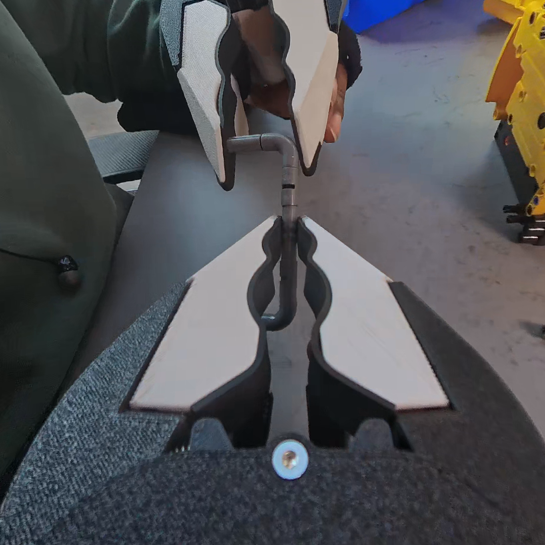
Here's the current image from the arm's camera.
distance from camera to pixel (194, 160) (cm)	30.0
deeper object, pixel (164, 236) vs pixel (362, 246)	pixel (164, 236)
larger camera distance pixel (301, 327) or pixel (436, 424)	pixel (301, 327)
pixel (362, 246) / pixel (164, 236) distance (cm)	15.2
